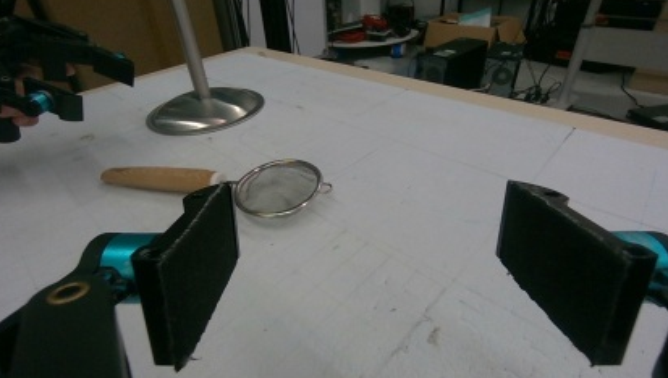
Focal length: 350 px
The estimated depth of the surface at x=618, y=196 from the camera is 26 centimetres.
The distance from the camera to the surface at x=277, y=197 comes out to 29 centimetres.
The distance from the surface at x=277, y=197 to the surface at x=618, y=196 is 26 centimetres.
